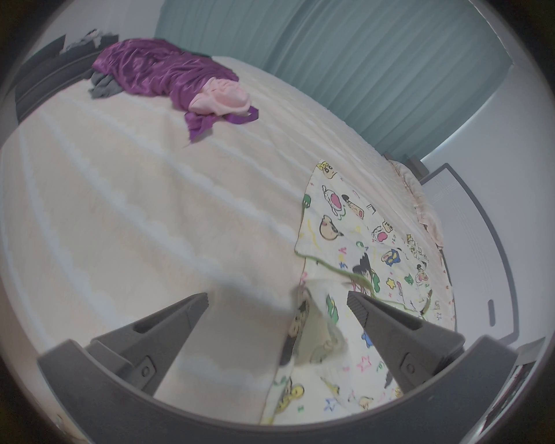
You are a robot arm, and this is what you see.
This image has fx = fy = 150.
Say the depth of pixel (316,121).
19.9 inches
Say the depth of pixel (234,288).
4.7 inches
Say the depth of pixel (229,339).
3.8 inches
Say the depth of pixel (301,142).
12.6 inches
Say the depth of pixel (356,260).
7.1 inches
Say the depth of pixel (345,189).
11.9 inches
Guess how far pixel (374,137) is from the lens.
47.9 inches
